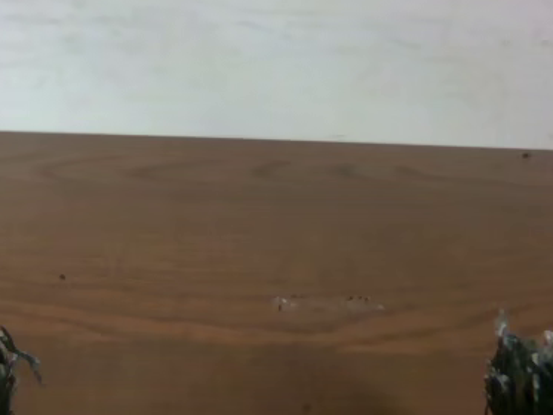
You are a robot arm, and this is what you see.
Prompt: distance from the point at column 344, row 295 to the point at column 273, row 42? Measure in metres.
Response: 0.325

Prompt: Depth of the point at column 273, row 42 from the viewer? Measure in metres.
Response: 0.561

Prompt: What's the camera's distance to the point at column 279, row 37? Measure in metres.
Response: 0.559

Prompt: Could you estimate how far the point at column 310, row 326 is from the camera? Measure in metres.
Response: 0.342

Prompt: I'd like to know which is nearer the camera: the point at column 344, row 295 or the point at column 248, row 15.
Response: point at column 344, row 295

